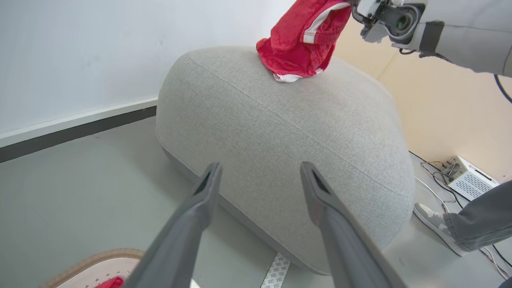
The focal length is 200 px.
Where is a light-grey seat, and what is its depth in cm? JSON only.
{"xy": [280, 132], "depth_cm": 32.7}
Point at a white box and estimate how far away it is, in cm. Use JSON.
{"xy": [470, 182], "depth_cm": 115.4}
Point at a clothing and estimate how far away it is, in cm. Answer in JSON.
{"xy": [300, 44], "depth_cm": 36.2}
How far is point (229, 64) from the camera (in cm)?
38.0
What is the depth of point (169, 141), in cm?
44.0
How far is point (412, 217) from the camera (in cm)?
85.0
